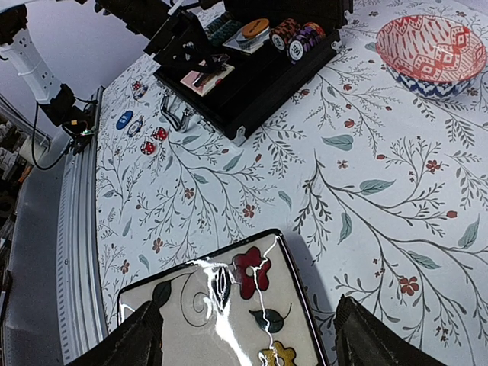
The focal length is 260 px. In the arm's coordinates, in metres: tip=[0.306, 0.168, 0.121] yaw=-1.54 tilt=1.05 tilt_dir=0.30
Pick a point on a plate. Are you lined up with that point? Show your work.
Plate: at (234, 309)
Spot straight below the gripper: (306, 316)
Gap right in the image ≈ -0.064 m
Gap up in the image ≈ 0.010 m
Image right, in the arm's axes = (cos(yaw), sin(yaw)) = (cos(-1.54), sin(-1.54)) = (0.031, -1.000)
Image up, in the arm's axes = (-sin(yaw), cos(yaw)) = (1.000, 0.031)
Move = gap right · image right + gap up · image up = -0.064 · (0.031, -1.000) + 0.010 · (1.000, 0.031) = (0.008, 0.064) m
Target = tip + move = (0.306, 0.168) + (0.008, 0.064) = (0.314, 0.232) m
Distance to move = √(0.008² + 0.064²) = 0.064 m
Lined up (within 0.02 m)? 0.064 ≥ 0.02, so no
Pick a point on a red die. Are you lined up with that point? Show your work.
Red die: at (148, 148)
Spot straight below the gripper: (306, 316)
Gap right in the image ≈ -0.226 m
Gap up in the image ≈ 0.252 m
Image right, in the arm's axes = (cos(yaw), sin(yaw)) = (cos(-1.54), sin(-1.54)) = (0.031, -1.000)
Image up, in the arm's axes = (-sin(yaw), cos(yaw)) = (1.000, 0.031)
Move = gap right · image right + gap up · image up = -0.226 · (0.031, -1.000) + 0.252 · (1.000, 0.031) = (0.245, 0.234) m
Target = tip + move = (0.306, 0.168) + (0.245, 0.234) = (0.551, 0.402) m
Distance to move = √(0.245² + 0.234²) = 0.339 m
Lined up (within 0.02 m)? 0.339 ≥ 0.02, so no
